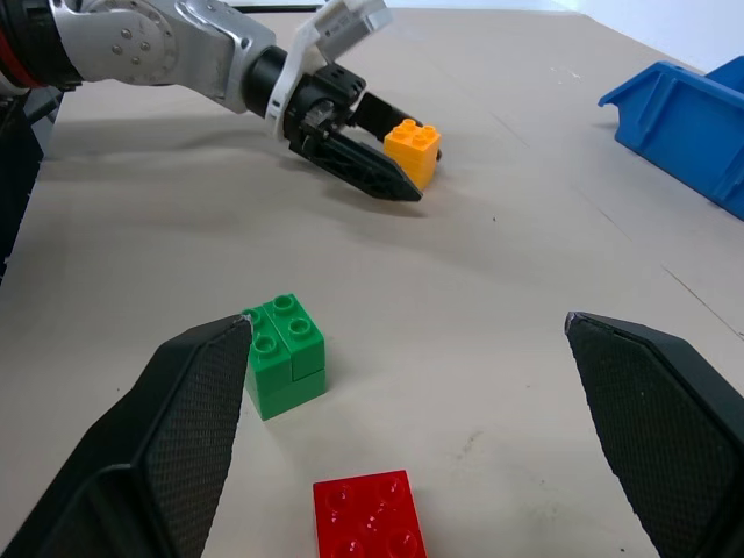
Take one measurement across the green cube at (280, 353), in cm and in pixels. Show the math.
Physical span ≈ 4.5 cm
Edges: (260, 306), (303, 403)
Span in the image = √((303 − 260)² + (403 − 306)²) = 106 px
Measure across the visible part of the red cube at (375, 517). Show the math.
Physical span ≈ 3.0 cm
Edges: (316, 523), (417, 513)
Span in the image = √((417 − 316)² + (523 − 513)²) = 101 px
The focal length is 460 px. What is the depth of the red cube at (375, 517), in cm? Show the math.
Depth = focal length × physical span ÷ span in the image = 460 × 3.0 ÷ 101 = 13.7 cm
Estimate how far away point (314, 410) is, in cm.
19.7
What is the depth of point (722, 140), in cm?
34.7
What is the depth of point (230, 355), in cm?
8.7
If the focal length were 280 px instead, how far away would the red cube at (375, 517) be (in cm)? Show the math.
Depth = focal length × physical span ÷ span in the image = 280 × 3.0 ÷ 101 = 8.3 cm
